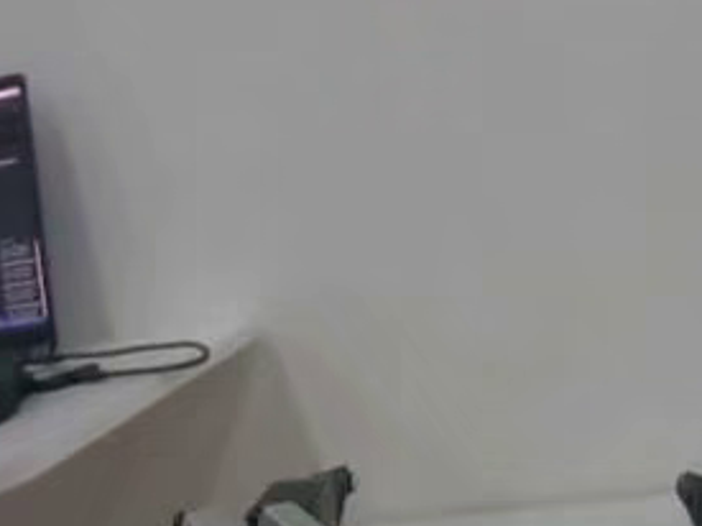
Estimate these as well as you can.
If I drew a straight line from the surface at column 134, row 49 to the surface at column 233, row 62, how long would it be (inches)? 4 in.
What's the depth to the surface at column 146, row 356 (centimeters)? 70 cm.
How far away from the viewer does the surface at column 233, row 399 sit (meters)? 0.81 m.
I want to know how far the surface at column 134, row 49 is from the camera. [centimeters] 82 cm.
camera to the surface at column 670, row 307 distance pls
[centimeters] 69 cm.
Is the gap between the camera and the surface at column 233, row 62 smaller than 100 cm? Yes.
